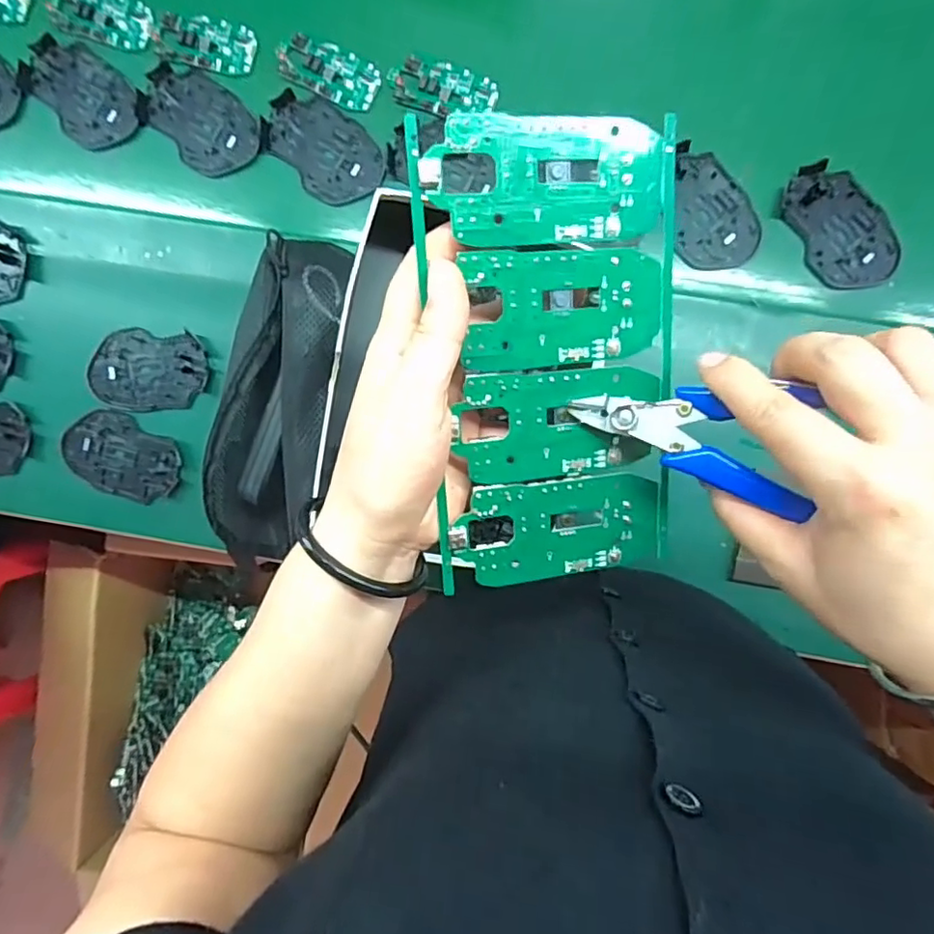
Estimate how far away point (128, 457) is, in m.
0.563
